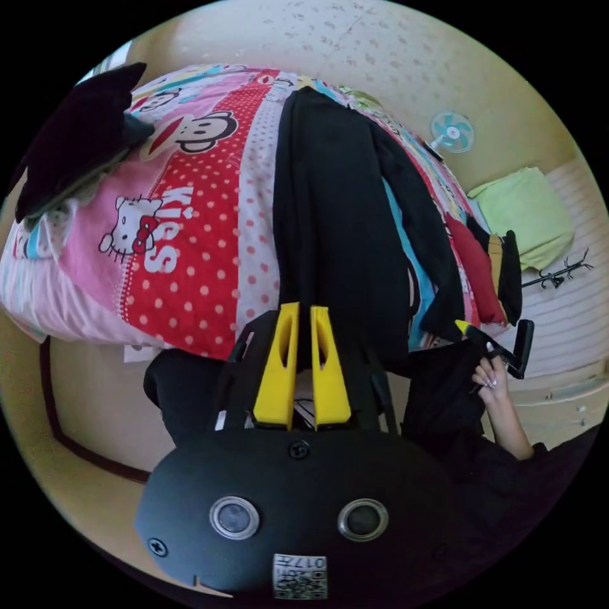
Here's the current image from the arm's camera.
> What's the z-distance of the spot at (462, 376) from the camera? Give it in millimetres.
301
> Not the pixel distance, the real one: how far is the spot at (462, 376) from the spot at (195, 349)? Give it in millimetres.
504
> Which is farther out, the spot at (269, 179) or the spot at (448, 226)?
spot at (448, 226)
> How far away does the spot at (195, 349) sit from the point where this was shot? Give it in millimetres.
152
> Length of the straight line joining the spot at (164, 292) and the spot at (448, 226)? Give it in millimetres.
712
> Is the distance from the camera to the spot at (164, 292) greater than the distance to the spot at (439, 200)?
No
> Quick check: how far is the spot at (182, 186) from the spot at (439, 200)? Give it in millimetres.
808
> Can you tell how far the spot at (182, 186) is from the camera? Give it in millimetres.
157
